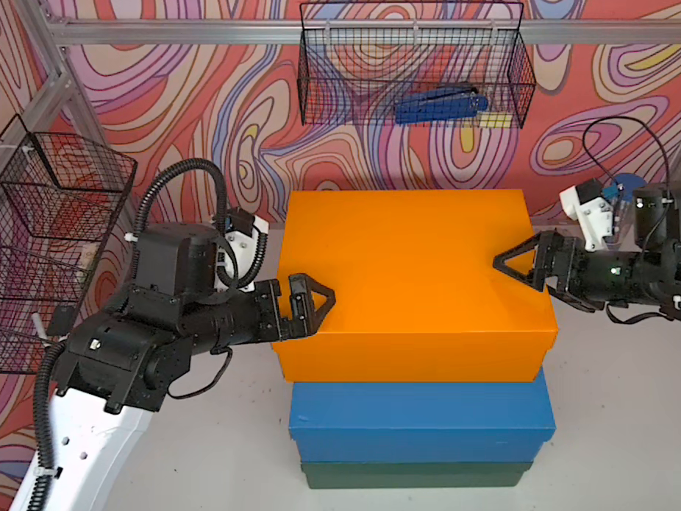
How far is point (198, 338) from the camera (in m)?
0.503
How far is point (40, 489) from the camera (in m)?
0.382
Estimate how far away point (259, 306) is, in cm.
56.8
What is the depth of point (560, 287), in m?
0.584
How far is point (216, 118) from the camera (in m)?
1.060
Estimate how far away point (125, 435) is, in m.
0.414
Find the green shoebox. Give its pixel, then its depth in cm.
(345, 475), 79.6 cm
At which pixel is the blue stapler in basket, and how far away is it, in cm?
(468, 103), 87.9 cm
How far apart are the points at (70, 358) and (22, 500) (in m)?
0.105
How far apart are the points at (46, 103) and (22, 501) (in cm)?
72.4
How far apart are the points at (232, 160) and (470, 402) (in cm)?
73.0
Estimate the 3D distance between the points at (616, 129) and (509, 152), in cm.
21.3
